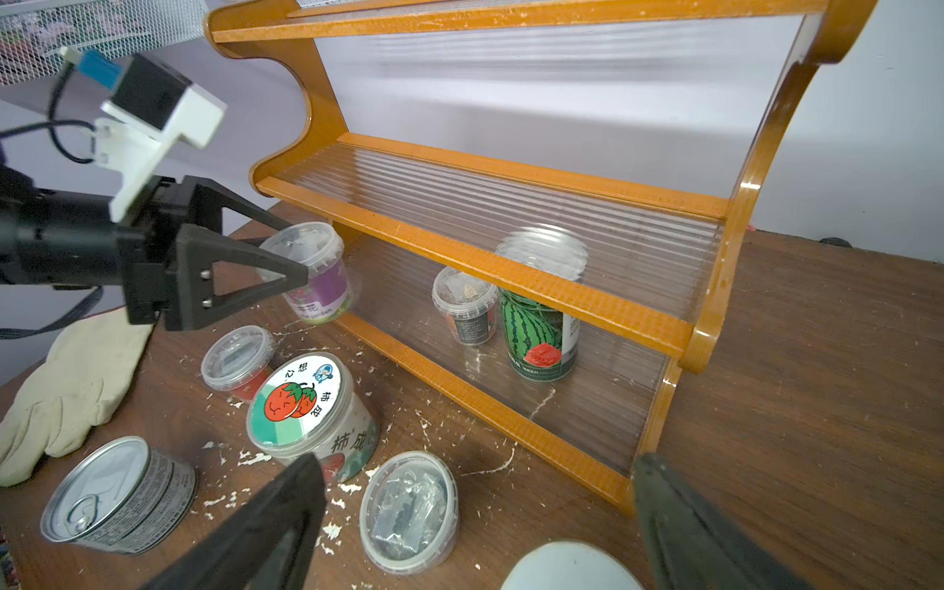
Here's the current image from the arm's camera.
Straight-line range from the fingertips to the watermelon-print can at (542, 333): 189 mm.
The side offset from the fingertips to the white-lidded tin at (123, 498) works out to 282 mm left.
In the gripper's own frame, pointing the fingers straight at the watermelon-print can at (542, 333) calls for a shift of 55 mm right and 67 mm down.
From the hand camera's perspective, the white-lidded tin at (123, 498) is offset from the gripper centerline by 171 mm down.
